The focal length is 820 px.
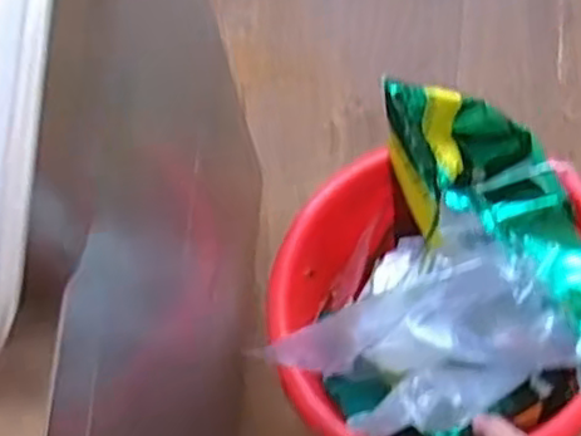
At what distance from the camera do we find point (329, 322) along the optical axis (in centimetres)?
72.7

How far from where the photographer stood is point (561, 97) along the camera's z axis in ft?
3.812

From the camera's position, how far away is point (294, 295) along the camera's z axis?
879mm

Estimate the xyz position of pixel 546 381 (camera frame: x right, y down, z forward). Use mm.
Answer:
(244, 155, 762)

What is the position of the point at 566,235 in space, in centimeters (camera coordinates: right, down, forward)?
(25.8, 1.7, 75.6)

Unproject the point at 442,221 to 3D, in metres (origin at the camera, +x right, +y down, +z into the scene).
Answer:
(0.150, 0.004, 0.804)

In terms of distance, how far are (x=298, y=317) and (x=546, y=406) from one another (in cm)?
27.7

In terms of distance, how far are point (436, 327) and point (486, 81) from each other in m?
0.558

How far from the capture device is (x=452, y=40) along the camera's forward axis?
1190 millimetres

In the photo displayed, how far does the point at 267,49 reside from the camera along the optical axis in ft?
3.973

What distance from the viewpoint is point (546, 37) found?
1184 mm

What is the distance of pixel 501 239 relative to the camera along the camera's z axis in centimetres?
75.7

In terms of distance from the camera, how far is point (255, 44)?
121.4 cm

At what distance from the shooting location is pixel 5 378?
0.309 m
